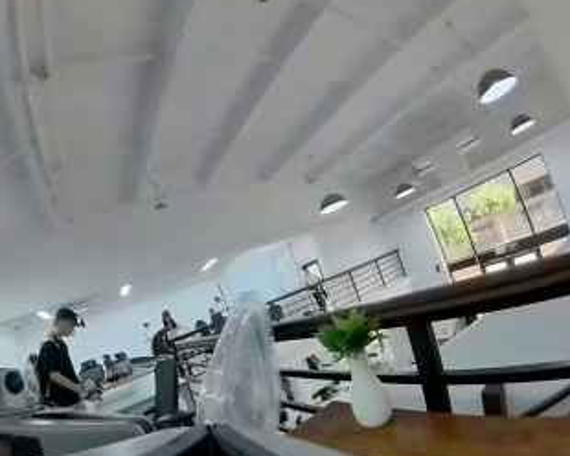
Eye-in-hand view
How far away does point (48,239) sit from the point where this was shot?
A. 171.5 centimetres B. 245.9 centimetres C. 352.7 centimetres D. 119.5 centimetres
C.
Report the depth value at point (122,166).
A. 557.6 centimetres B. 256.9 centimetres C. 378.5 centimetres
C.
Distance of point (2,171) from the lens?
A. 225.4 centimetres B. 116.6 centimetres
A.
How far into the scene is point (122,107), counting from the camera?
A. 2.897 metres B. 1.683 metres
A.
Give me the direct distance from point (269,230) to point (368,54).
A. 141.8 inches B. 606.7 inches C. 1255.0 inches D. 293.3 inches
A.
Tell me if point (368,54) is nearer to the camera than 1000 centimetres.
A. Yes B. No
A.
